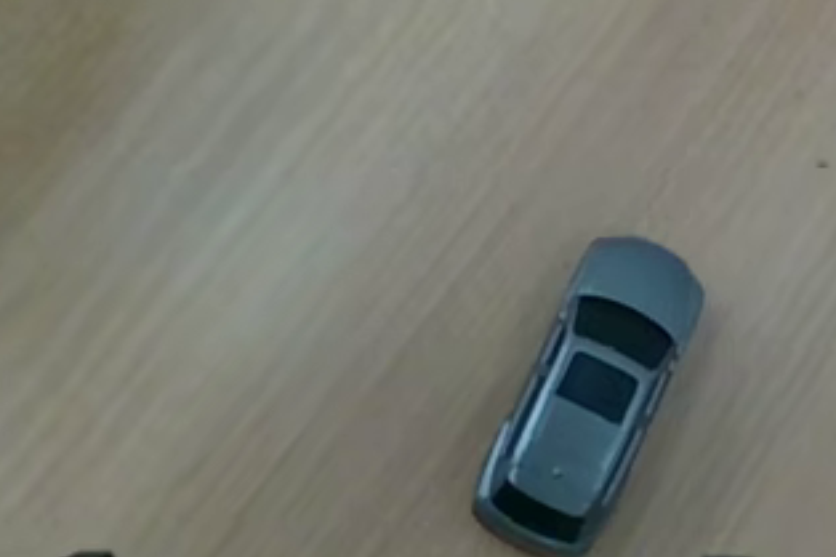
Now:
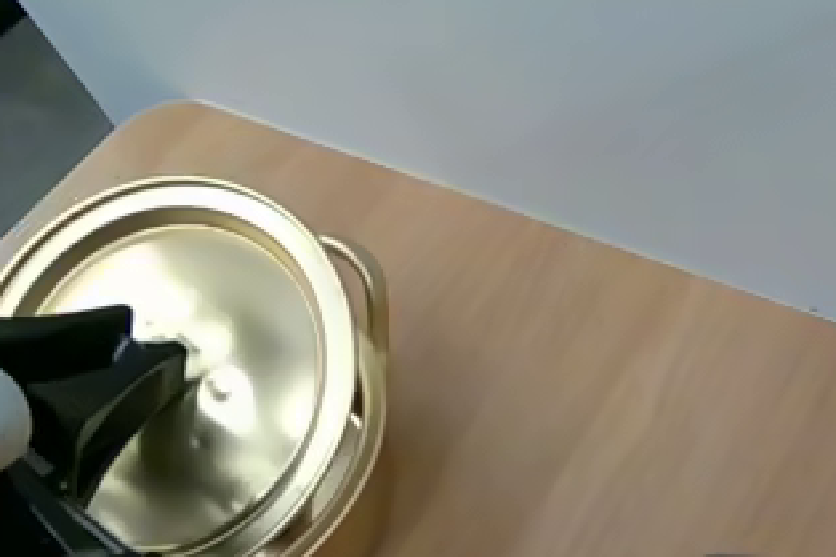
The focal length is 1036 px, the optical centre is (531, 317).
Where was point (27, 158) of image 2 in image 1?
out of view
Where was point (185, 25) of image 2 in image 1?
out of view
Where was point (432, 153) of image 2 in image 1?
out of view
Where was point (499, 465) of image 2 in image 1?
out of view
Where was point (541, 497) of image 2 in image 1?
out of view
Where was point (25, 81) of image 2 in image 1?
out of view
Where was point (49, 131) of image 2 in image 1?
out of view
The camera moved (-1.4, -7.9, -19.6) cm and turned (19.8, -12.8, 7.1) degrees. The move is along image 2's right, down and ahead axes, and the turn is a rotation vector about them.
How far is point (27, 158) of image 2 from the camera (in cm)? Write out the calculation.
In image 1: out of view, so can't triangulate
Depth ≈ 191.4 cm
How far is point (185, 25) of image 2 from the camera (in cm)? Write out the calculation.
In image 1: out of view, so can't triangulate
Depth ≈ 62.6 cm
